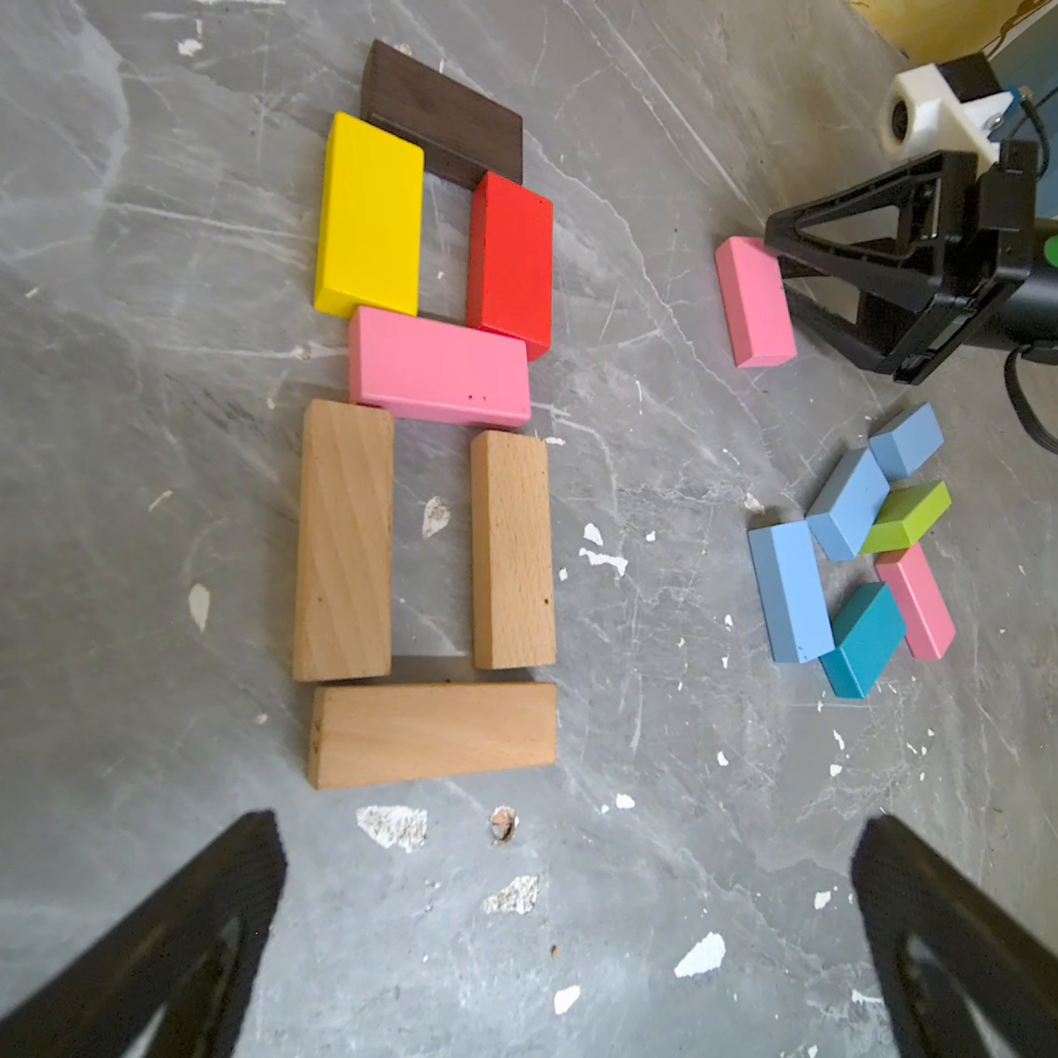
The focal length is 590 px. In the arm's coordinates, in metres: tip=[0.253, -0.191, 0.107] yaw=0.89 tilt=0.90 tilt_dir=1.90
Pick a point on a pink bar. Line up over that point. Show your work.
Pink bar: at (439, 372)
Where the gripper would land: (387, 772)
Gap right in the image ~ 0.008 m
Gap up in the image ~ 0.114 m
Image right, in the arm's axes = (cos(yaw), sin(yaw)) = (cos(0.89), sin(0.89)) = (0.629, 0.777)
Image up, in the arm's axes = (-sin(yaw), cos(yaw)) = (-0.777, 0.629)
Move = gap right * image right + gap up * image up = 0.008 * (0.629, 0.777) + 0.114 * (-0.777, 0.629) = (-0.084, 0.078) m
Goal = tip + move = (0.253, -0.191) + (-0.084, 0.078) = (0.169, -0.113) m
Length of the move = sqrt((-0.084)**2 + 0.078**2) = 0.115 m
Already lined up (within 0.02 m)? 0.115 >= 0.02, so no
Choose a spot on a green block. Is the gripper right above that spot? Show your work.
Green block: at (915, 504)
Where the gripper would land: (387, 772)
Gap right in the image ~ 0.276 m
Gap up in the image ~ 0.108 m
Image right, in the arm's axes = (cos(yaw), sin(yaw)) = (cos(0.89), sin(0.89)) = (0.629, 0.777)
Image up, in the arm's axes = (-sin(yaw), cos(yaw)) = (-0.777, 0.629)
Move = gap right * image right + gap up * image up = 0.276 * (0.629, 0.777) + 0.108 * (-0.777, 0.629) = (0.090, 0.282) m
Goal = tip + move = (0.253, -0.191) + (0.090, 0.282) = (0.343, 0.091) m
Length of the move = sqrt(0.090**2 + 0.282**2) = 0.296 m
Lined up (within 0.02 m)? 0.296 >= 0.02, so no
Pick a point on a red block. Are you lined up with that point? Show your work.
Red block: at (510, 295)
Where the gripper would land: (387, 772)
Gap right in the image ~ 0.033 m
Gap up in the image ~ 0.149 m
Image right, in the arm's axes = (cos(yaw), sin(yaw)) = (cos(0.89), sin(0.89)) = (0.629, 0.777)
Image up, in the arm's axes = (-sin(yaw), cos(yaw)) = (-0.777, 0.629)
Move = gap right * image right + gap up * image up = 0.033 * (0.629, 0.777) + 0.149 * (-0.777, 0.629) = (-0.095, 0.119) m
Goal = tip + move = (0.253, -0.191) + (-0.095, 0.119) = (0.158, -0.072) m
Length of the move = sqrt((-0.095)**2 + 0.119**2) = 0.152 m
Lined up (within 0.02 m)? 0.152 >= 0.02, so no
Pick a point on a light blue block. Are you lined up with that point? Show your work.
Light blue block: at (786, 563)
Where the gripper would land: (387, 772)
Gap right in the image ~ 0.181 m
Gap up in the image ~ 0.071 m
Image right, in the arm's axes = (cos(yaw), sin(yaw)) = (cos(0.89), sin(0.89)) = (0.629, 0.777)
Image up, in the arm's axes = (-sin(yaw), cos(yaw)) = (-0.777, 0.629)
Move = gap right * image right + gap up * image up = 0.181 * (0.629, 0.777) + 0.071 * (-0.777, 0.629) = (0.059, 0.185) m
Goal = tip + move = (0.253, -0.191) + (0.059, 0.185) = (0.312, -0.006) m
Length of the move = sqrt(0.059**2 + 0.185**2) = 0.194 m
Lined up (within 0.02 m)? 0.194 >= 0.02, so no
